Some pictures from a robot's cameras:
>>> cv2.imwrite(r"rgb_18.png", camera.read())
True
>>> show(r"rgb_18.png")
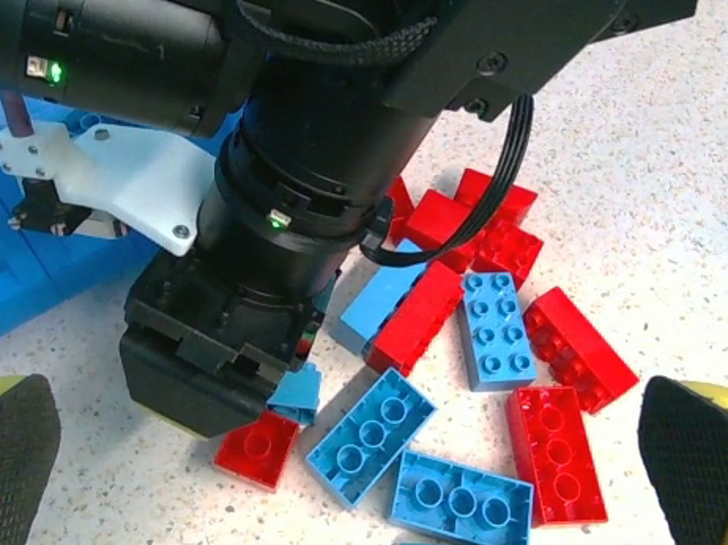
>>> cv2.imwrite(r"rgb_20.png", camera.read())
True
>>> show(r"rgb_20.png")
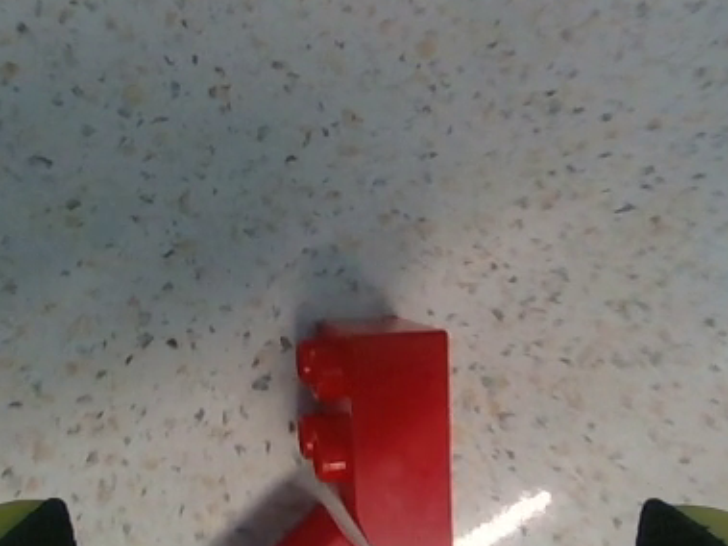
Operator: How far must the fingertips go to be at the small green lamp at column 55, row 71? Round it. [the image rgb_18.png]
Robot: 11 cm.
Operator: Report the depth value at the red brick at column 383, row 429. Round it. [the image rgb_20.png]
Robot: 14 cm.
